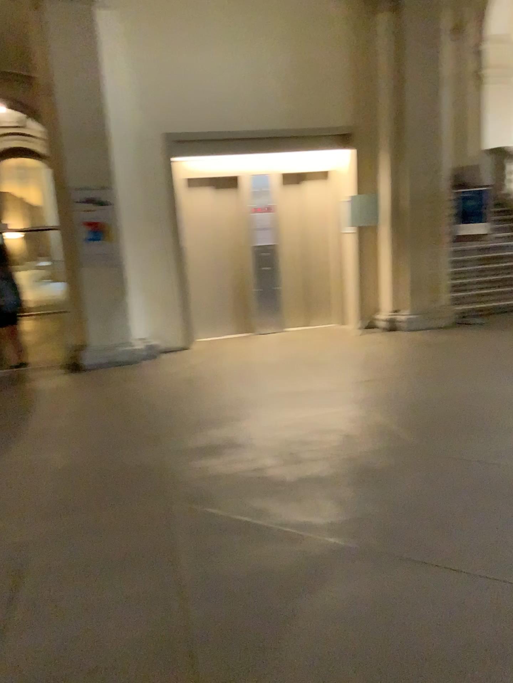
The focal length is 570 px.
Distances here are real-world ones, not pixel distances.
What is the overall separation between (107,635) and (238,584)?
57 cm

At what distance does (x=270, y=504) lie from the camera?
10.4ft

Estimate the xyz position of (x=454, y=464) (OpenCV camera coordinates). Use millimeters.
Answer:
(1217, 798, 3480)

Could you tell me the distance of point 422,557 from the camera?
8.47ft

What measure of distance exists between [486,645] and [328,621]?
22.5 inches

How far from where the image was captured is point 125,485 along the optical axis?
3.51m

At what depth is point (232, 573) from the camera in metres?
2.56

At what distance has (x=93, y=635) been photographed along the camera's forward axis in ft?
7.33

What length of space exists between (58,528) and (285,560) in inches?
49.8

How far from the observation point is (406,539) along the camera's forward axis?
8.96 ft

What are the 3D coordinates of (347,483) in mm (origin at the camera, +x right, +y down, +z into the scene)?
(543, 880, 3354)

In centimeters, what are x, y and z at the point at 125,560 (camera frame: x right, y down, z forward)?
(-62, 108, 271)

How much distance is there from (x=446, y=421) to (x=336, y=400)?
999 mm

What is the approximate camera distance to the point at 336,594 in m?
2.37

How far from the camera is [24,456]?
405 cm

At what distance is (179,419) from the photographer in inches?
184
